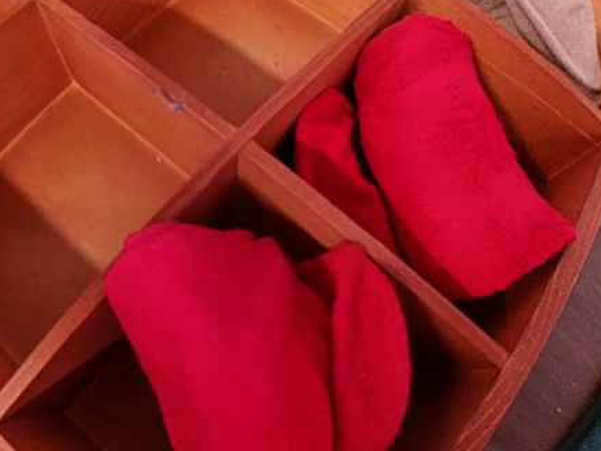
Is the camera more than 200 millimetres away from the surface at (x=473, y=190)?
no
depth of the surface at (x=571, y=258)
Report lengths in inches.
approximately 4.4 inches
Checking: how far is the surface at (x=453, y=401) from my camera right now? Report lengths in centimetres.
approximately 10.3 centimetres
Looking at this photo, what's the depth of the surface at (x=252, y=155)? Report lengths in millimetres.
approximately 106 millimetres
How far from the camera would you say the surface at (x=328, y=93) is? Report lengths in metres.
approximately 0.125 metres
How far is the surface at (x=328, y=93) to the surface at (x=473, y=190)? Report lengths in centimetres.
approximately 4.6 centimetres
